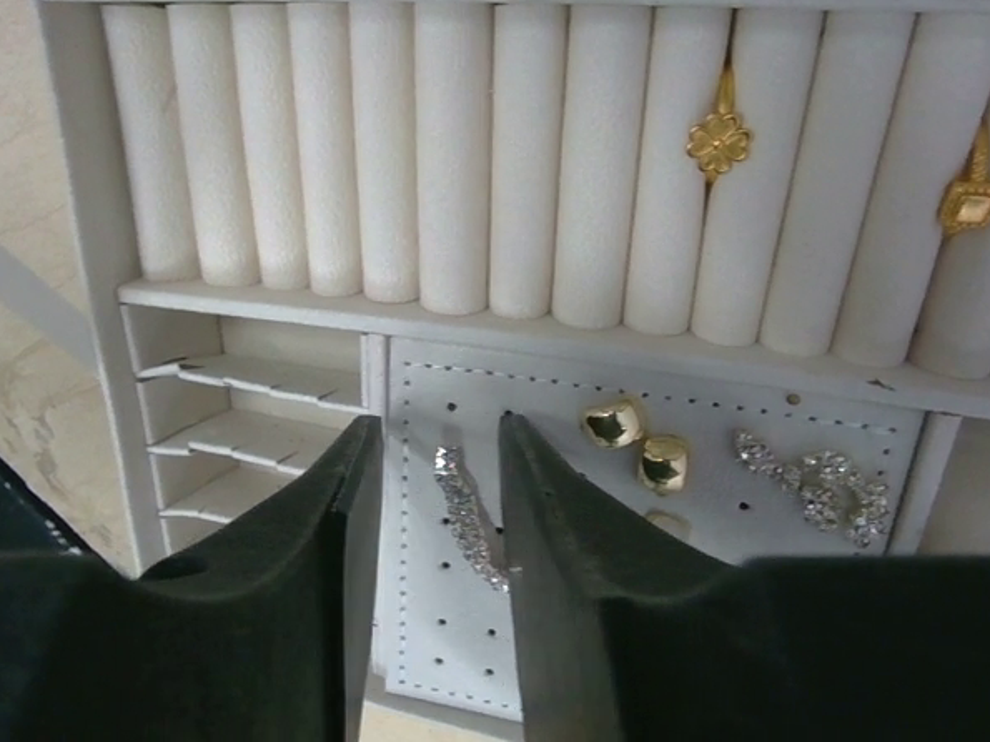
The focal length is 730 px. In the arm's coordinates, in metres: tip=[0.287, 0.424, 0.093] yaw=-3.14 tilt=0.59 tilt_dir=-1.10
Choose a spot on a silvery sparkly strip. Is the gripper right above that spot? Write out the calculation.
Silvery sparkly strip: pixel (465, 509)
Spot straight below the gripper: (447, 418)
Offset right in the picture ≈ 0.004 m
Offset up in the picture ≈ -0.022 m
Picture right, in the arm's axes = (cos(yaw), sin(yaw)) = (cos(-3.14), sin(-3.14)) = (-1.000, -0.002)
Picture up, in the arm's axes = (-sin(yaw), cos(yaw)) = (0.002, -1.000)
Move = offset right × picture right + offset up × picture up = 0.004 × (-1.000, -0.002) + (-0.022) × (0.002, -1.000) = (-0.004, 0.022) m
New position = tip + move = (0.287, 0.424) + (-0.004, 0.022) = (0.283, 0.446) m
Length of the move = √((-0.004)² + 0.022²) = 0.022 m
Lined up (within 0.02 m)? 0.022 ≥ 0.02, so no
